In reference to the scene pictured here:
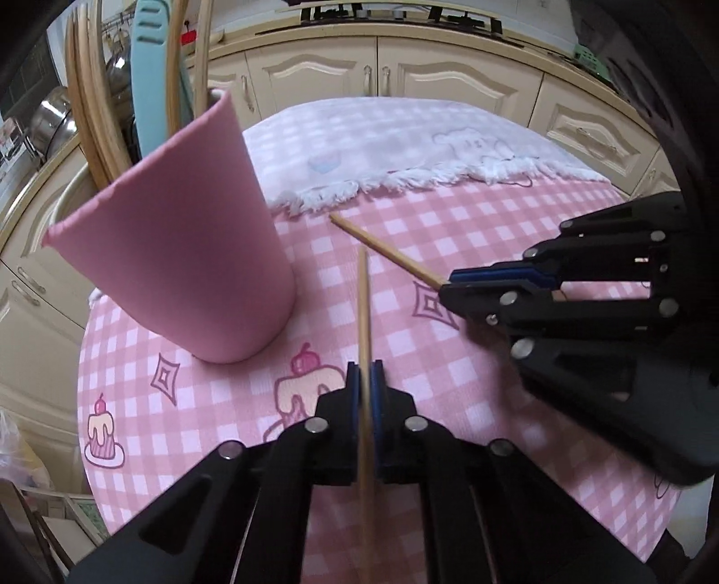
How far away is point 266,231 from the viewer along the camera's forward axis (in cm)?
10.6

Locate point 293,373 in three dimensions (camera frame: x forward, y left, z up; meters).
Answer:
(0.128, 0.034, -0.035)

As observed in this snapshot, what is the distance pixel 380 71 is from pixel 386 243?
0.647 metres

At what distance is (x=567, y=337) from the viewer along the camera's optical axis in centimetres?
7.0

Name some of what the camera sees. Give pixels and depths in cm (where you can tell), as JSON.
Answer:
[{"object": "wooden chopstick", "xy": [363, 306], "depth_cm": 14.1}, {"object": "teal spatula", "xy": [148, 67]}, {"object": "tall pink holder cup", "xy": [188, 251], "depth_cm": 6.9}]

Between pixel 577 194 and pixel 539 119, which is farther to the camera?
pixel 539 119

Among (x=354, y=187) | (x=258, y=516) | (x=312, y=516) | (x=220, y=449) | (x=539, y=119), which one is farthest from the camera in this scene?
(x=539, y=119)

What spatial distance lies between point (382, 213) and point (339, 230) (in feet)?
0.102

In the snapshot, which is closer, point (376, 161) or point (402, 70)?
point (376, 161)

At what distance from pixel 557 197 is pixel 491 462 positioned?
23.0 cm

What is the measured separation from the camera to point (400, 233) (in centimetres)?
16.7

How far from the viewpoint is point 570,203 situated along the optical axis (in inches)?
7.29

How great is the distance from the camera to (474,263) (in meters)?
0.156

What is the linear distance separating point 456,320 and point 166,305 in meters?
0.131

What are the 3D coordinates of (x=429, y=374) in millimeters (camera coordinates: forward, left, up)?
(126, -32, -35)

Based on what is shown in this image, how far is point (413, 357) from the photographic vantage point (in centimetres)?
13.1

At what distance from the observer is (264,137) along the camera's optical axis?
236 mm

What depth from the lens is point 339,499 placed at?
9.9cm
